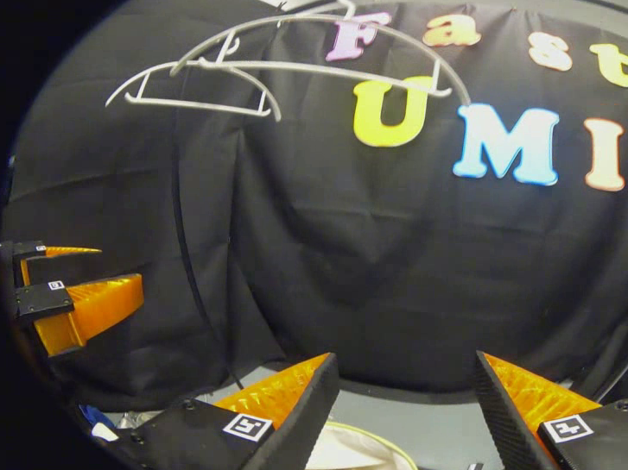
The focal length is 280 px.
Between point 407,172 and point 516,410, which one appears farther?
point 407,172

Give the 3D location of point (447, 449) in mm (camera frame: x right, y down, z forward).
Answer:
(384, 911, 633)

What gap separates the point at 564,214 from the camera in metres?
0.572

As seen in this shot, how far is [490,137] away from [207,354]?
1479 millimetres

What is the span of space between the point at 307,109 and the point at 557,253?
109.2 cm

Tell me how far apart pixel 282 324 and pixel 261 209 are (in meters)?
0.542

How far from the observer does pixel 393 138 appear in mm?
859

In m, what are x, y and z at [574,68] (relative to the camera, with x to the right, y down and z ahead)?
(0.813, -0.716, 0.458)

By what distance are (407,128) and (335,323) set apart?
85.1 centimetres

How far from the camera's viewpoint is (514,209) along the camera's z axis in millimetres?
664

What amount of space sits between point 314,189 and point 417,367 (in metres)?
0.856

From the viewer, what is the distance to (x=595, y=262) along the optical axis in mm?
522

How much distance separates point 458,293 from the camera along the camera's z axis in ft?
2.554

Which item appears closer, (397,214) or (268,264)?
(397,214)

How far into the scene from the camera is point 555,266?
0.602 m

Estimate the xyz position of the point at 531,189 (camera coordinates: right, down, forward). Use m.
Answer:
(0.636, -0.169, 0.626)

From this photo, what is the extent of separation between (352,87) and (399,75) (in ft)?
0.614

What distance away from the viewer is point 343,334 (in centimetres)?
100.9

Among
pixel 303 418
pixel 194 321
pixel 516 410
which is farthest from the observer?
pixel 194 321

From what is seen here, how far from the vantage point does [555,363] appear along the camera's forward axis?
65.3 cm

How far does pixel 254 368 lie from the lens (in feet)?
3.935

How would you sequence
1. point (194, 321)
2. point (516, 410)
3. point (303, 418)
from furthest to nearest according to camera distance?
point (194, 321), point (303, 418), point (516, 410)
